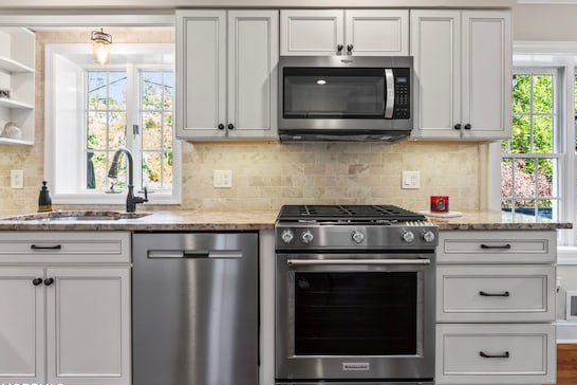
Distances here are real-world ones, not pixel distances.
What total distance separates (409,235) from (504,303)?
25.3 inches

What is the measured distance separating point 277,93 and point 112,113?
136cm

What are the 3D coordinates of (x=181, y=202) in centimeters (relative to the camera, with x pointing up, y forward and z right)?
(-7, 280, -73)

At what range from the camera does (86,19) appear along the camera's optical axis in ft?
8.25

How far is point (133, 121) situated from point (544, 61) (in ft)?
10.1

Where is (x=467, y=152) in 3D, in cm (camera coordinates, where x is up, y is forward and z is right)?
(27, 277, 122)

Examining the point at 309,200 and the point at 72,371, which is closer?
the point at 72,371

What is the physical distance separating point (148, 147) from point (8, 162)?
919 mm

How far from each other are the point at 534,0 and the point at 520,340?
232 cm

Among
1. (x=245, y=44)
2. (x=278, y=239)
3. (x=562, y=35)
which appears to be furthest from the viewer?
(x=562, y=35)

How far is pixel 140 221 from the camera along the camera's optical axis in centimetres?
217

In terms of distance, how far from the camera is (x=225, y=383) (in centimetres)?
210

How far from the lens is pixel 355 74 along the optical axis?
90.7 inches

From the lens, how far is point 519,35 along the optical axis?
2.88 m

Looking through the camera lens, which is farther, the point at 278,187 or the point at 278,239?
the point at 278,187

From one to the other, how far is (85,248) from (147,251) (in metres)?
0.32

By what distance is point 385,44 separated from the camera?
2.39 meters

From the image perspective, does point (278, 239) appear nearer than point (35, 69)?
Yes

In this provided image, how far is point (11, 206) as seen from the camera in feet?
9.35

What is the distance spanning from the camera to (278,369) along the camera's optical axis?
2.04 m

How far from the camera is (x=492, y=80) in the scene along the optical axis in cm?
239

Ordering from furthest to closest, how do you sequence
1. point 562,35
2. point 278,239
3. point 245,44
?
point 562,35
point 245,44
point 278,239

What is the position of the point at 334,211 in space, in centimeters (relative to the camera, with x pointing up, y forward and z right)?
(-11, 239, 27)
